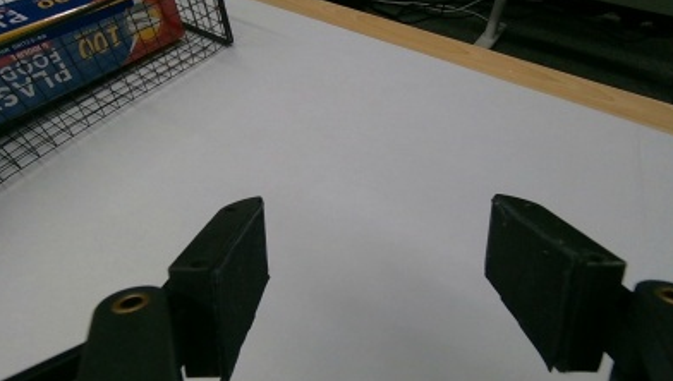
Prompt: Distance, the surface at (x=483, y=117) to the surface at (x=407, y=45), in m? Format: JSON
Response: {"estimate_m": 0.141}

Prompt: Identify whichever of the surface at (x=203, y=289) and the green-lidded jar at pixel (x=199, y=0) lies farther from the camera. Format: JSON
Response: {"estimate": null}

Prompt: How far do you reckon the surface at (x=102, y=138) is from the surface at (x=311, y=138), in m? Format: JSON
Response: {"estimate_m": 0.160}

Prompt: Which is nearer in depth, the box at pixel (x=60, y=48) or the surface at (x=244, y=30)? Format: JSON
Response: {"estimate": "box at pixel (x=60, y=48)"}

